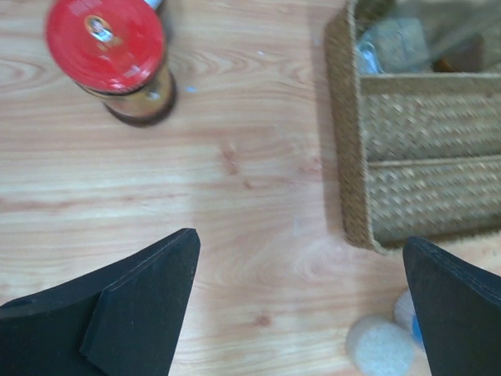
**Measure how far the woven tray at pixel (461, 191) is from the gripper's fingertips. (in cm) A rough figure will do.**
about 34 cm

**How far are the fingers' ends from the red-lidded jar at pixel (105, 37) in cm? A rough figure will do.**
about 17 cm

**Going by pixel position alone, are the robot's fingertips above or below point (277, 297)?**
above

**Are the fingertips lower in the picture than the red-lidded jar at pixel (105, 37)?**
yes

